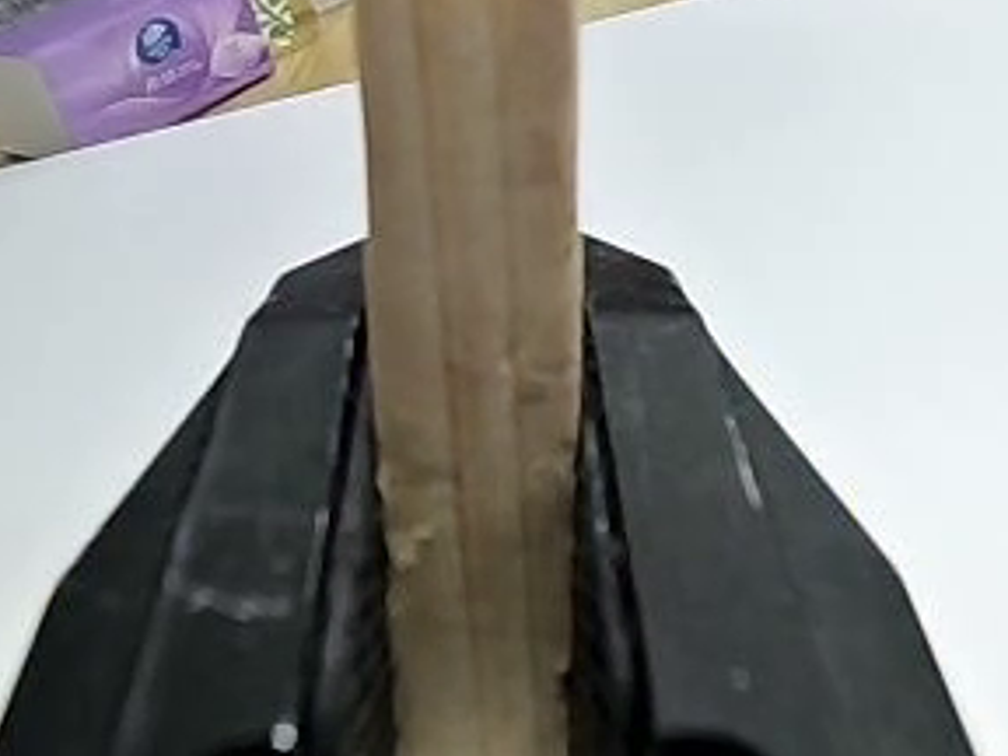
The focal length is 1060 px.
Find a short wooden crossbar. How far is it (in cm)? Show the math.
Location: (474, 411)
Edges: (380, 450), (576, 444)
Apparent size = sqrt((576 - 380)^2 + (450 - 444)^2) = 196 px
True size: about 1.3 cm
Depth = focal length * true size / apparent size = 1060 * 1.3 / 196 = 7.0 cm
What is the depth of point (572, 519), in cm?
7.0
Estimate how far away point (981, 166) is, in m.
0.29
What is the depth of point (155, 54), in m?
0.53
